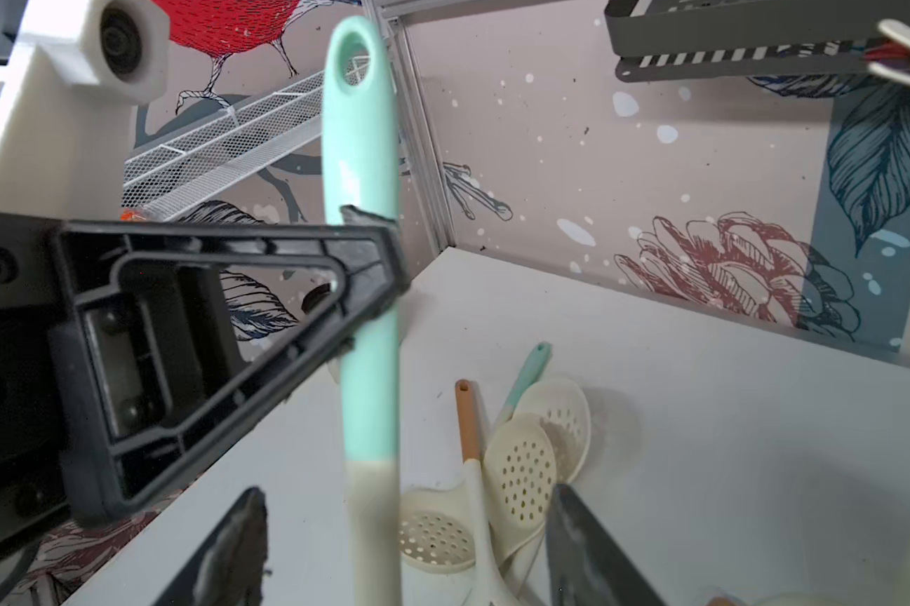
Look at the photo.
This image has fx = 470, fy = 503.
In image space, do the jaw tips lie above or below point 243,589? Above.
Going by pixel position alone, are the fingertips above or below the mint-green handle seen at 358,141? Below.
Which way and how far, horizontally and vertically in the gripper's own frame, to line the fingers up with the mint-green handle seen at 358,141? Left 12mm, up 54mm.
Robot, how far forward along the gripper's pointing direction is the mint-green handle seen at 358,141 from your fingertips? 58mm.
